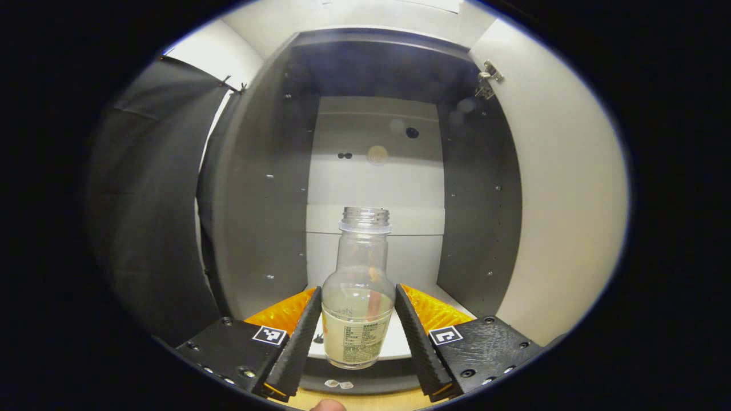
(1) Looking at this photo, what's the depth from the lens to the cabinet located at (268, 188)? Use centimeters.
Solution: 23.7 centimeters
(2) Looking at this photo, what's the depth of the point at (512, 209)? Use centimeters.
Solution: 20.3 centimeters
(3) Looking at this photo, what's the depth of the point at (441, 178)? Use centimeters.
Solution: 45.3 centimeters
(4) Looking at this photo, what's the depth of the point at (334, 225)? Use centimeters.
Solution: 44.0 centimeters
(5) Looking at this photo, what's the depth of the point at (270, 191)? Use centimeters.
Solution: 24.5 centimeters
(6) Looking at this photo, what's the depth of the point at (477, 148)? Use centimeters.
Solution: 28.9 centimeters
